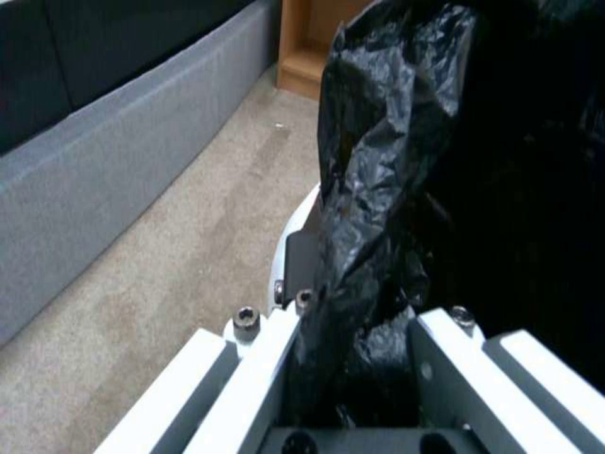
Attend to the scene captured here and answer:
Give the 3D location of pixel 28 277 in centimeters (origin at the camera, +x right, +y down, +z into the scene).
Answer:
(-38.6, 5.3, 43.2)

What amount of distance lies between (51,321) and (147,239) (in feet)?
0.57

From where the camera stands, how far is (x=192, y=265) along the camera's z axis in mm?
567

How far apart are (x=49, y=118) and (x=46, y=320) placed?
22.4 cm

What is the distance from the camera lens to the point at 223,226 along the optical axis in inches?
25.01

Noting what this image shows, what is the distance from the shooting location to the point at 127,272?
538 millimetres

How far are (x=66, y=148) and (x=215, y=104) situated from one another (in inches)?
15.61

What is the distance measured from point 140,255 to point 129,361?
0.16 m

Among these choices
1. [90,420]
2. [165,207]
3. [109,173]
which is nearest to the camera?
[90,420]

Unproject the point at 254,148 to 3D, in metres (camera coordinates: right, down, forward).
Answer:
(-0.128, -0.157, 0.820)

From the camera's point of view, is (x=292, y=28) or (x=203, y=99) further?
(x=292, y=28)

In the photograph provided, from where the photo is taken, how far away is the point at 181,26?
64.4 cm

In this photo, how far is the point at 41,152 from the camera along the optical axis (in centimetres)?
41.9

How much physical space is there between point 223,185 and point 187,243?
0.504ft

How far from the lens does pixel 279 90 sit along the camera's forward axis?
1.04 metres

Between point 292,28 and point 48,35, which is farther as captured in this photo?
point 292,28

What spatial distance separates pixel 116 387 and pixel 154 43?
0.46 m

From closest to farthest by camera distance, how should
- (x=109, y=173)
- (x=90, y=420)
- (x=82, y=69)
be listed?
(x=90, y=420)
(x=82, y=69)
(x=109, y=173)

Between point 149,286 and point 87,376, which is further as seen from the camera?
point 149,286

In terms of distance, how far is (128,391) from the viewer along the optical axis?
426mm

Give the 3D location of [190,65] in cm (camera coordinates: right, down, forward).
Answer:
(-24.1, -26.2, 66.3)

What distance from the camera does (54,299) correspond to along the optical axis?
0.48 metres

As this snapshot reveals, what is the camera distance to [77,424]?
39.4cm
